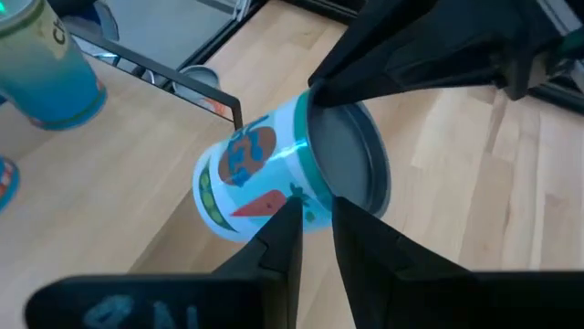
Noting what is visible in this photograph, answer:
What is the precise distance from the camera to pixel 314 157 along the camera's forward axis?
10.6cm

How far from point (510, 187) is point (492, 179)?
2.7cm

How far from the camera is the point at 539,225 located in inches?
15.43

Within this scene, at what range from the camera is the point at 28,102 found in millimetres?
226

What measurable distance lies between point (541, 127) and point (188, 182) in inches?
21.90

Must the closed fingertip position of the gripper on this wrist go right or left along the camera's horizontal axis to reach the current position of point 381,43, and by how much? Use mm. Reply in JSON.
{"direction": "right", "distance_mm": 23}

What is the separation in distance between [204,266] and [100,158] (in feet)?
0.559

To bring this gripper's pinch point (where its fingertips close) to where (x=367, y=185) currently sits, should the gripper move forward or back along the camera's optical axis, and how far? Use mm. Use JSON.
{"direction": "forward", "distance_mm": 31}

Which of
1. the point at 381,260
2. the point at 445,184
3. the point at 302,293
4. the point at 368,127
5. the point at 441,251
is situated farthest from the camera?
the point at 445,184

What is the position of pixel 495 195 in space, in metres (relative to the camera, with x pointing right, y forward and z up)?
(0.290, 0.413, -0.045)

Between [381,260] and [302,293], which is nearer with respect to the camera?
[381,260]

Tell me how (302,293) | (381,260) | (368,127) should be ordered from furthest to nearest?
(302,293), (368,127), (381,260)

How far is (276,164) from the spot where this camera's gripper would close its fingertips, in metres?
0.025

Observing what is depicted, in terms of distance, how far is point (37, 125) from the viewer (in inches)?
9.96

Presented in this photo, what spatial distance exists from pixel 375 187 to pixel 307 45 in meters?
0.470

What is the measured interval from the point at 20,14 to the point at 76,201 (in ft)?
0.425

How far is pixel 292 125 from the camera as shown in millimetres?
112

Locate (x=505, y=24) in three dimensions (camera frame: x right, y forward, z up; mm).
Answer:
(57, 76, 36)

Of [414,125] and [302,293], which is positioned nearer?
[302,293]

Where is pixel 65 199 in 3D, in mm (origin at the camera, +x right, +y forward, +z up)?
(-174, 224, -28)

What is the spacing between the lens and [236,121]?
25.6 cm

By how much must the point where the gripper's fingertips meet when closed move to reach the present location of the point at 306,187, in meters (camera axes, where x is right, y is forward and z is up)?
(-0.005, 0.002, 0.009)

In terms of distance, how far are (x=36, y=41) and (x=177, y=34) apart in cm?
164.1

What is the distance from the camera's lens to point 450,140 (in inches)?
17.97

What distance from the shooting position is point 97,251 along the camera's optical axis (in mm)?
207

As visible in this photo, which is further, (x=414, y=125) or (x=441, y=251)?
(x=414, y=125)

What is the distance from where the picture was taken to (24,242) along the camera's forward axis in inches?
8.16
